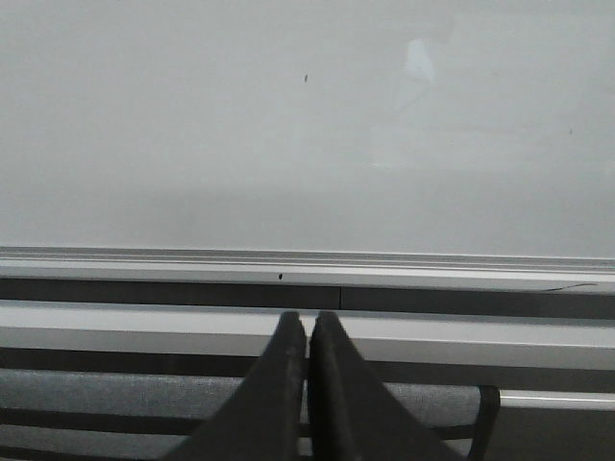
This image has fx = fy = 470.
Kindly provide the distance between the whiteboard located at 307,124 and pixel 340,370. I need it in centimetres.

roughly 18.4 cm

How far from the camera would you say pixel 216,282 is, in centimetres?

roughly 25.0 cm

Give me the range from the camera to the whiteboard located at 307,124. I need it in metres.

roughly 0.252 m

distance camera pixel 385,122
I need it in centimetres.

roughly 25.0 cm

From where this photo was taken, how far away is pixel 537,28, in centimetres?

roughly 22.6 cm

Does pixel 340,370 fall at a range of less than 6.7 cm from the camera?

no

